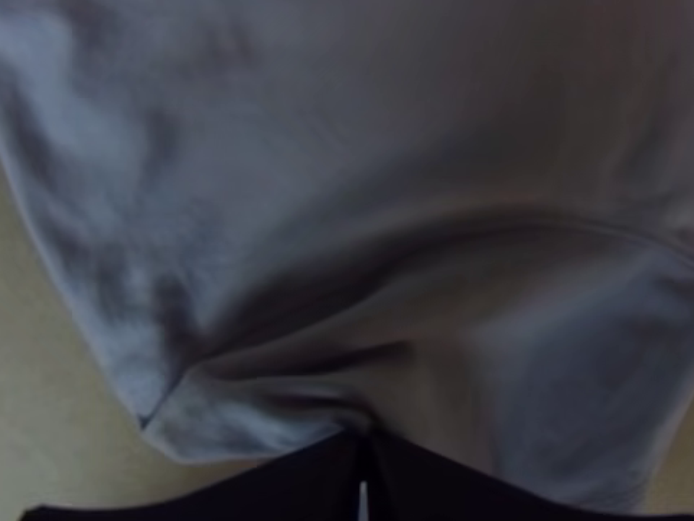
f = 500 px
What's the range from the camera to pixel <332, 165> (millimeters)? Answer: 122 millimeters
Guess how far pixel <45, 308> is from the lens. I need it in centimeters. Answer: 12.4 centimeters
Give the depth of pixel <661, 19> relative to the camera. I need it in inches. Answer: 5.2 inches
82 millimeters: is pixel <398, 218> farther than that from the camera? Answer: Yes
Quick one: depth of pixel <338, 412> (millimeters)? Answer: 122 millimeters
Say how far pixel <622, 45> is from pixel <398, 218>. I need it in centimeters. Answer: 9.4 centimeters
